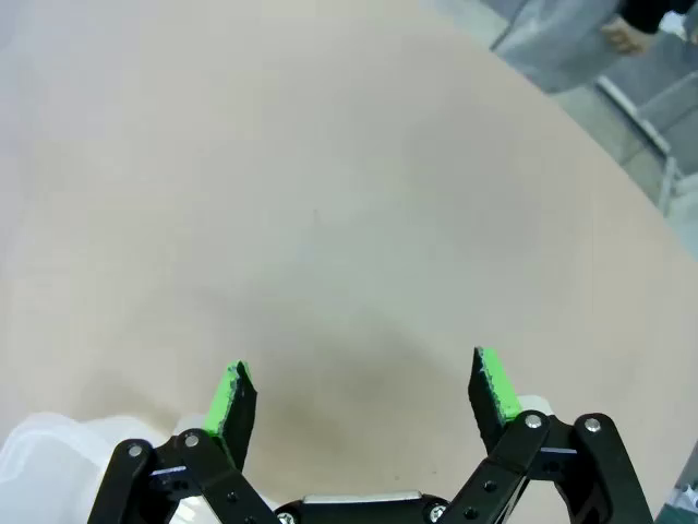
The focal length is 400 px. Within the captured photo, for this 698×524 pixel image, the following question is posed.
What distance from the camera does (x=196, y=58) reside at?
256 millimetres

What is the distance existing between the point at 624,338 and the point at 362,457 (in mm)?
240

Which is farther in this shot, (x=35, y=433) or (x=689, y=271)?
(x=689, y=271)

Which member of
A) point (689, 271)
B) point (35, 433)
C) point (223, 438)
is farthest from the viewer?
point (689, 271)

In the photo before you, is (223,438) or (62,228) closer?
(223,438)

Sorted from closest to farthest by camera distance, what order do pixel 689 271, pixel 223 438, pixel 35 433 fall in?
1. pixel 223 438
2. pixel 35 433
3. pixel 689 271

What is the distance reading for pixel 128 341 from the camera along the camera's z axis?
0.23 m

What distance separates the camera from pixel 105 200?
0.773ft

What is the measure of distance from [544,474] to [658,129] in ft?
7.08

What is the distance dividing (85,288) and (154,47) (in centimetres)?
19.2

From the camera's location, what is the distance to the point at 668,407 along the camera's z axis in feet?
0.92

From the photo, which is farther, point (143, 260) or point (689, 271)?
point (689, 271)

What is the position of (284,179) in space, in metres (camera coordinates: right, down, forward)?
(-0.043, -0.060, 0.254)

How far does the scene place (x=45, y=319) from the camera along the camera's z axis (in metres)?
0.22

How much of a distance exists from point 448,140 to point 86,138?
271 millimetres

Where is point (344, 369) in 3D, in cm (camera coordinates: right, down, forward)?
(-0.4, 6.3, 24.6)

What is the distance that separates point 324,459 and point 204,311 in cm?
12.2

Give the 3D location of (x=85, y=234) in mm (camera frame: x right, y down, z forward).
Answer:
(-183, -25, 231)

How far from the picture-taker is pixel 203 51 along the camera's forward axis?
0.844 feet

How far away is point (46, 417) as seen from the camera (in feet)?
0.69

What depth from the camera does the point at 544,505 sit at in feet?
0.83

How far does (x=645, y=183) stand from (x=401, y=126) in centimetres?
180.8

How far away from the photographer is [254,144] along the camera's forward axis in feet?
0.83
